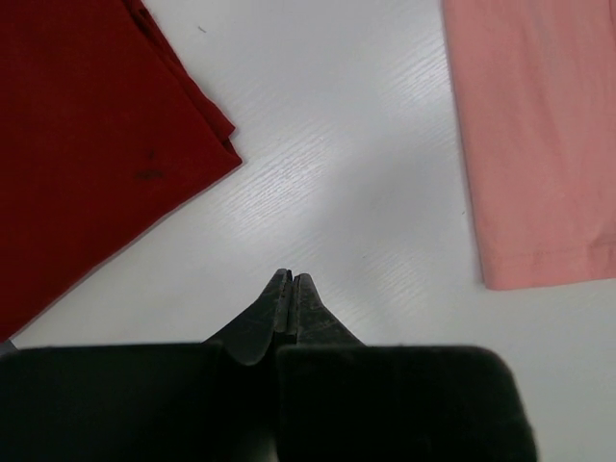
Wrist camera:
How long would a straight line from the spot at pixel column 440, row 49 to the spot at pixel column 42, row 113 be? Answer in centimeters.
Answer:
approximately 27.3 cm
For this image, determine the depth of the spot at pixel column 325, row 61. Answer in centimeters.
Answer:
approximately 26.2 cm
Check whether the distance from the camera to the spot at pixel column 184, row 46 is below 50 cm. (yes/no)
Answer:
yes
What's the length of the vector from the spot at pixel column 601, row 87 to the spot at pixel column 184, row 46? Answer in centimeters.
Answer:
approximately 28.9 cm
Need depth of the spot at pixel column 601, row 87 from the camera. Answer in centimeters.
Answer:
approximately 25.2 cm
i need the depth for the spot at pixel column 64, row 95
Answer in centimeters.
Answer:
approximately 24.7 cm
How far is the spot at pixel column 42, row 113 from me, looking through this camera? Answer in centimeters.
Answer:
approximately 25.0 cm
